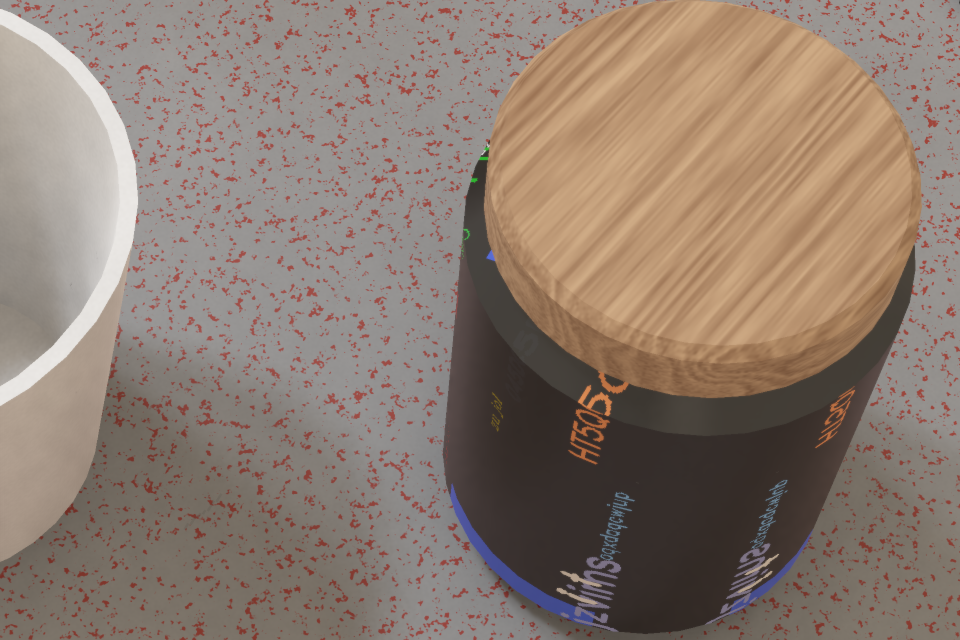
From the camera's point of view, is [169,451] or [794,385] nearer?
[794,385]

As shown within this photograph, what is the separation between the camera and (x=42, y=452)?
39.6 cm

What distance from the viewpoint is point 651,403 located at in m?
0.357

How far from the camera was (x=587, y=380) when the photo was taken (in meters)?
0.359

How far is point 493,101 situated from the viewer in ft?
1.625

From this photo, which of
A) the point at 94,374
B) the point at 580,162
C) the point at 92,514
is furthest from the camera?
the point at 92,514

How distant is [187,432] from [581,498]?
3.91 inches

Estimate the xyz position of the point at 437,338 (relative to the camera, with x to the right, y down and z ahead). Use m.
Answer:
(-0.009, 0.004, 0.465)

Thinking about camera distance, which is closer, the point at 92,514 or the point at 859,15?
the point at 92,514

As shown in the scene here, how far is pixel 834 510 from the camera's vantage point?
0.451 m

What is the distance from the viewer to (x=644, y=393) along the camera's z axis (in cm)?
35.7

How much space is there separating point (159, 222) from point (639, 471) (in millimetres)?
146

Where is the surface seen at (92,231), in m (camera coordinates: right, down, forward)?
(-0.070, -0.016, 0.413)

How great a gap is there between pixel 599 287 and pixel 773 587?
0.382 ft

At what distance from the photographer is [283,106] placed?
49.2cm

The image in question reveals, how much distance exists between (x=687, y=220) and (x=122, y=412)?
0.480 ft

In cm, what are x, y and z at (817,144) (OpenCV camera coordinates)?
(5.4, -2.8, 36.3)

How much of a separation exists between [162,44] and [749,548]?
0.593 ft

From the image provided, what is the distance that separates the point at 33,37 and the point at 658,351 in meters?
0.129

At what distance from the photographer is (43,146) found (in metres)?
0.415

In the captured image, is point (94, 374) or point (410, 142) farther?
point (410, 142)

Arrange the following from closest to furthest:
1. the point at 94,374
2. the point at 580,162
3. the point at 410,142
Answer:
the point at 580,162 < the point at 94,374 < the point at 410,142

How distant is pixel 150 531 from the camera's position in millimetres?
440
